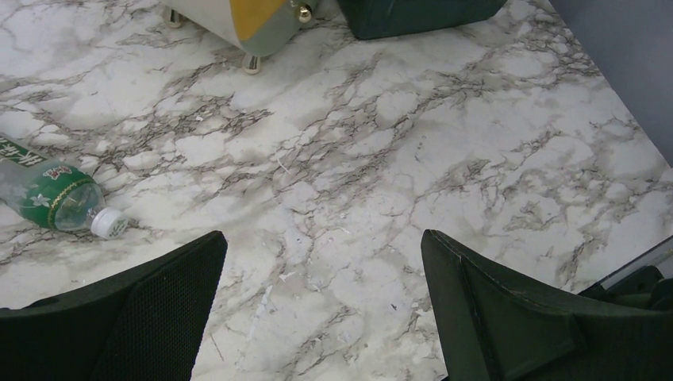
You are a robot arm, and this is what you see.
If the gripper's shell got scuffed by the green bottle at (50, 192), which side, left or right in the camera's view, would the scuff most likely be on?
Left.
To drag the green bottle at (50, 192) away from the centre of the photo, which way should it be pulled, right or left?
Left.
